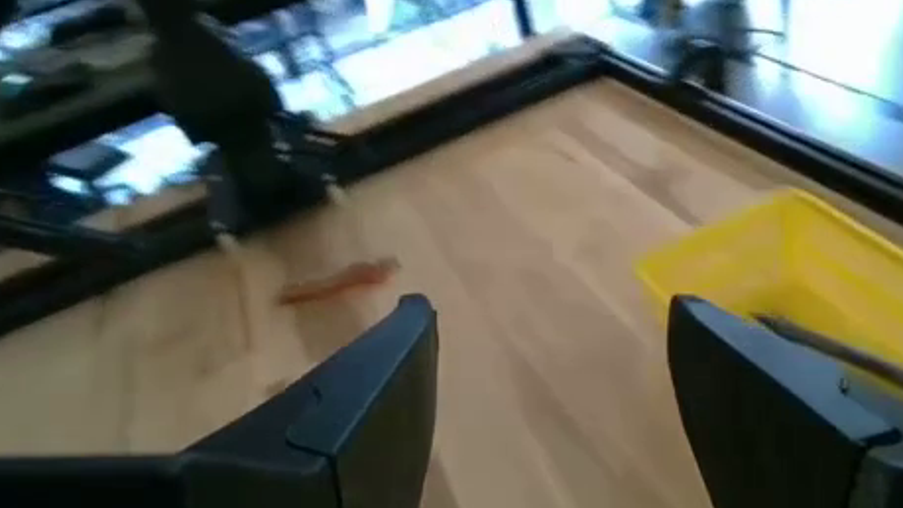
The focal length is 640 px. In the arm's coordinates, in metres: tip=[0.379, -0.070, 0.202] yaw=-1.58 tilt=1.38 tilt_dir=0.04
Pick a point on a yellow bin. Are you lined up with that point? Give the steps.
Yellow bin: pixel (846, 302)
Spot straight below the gripper: below the image
Gap right in the image ≈ 0.134 m
Gap up in the image ≈ 0.189 m
Image right, in the arm's axes = (cos(yaw), sin(yaw)) = (cos(-1.58), sin(-1.58)) = (-0.009, -1.000)
Image up, in the arm's axes = (-sin(yaw), cos(yaw)) = (1.000, -0.009)
Move = gap right × image right + gap up × image up = 0.134 × (-0.009, -1.000) + 0.189 × (1.000, -0.009) = (0.188, -0.136) m
New position = tip + move = (0.379, -0.070) + (0.188, -0.136) = (0.567, -0.206) m
Length of the move = √(0.188² + (-0.136)²) = 0.232 m
Lined up (within 0.02 m)? 0.232 ≥ 0.02, so no
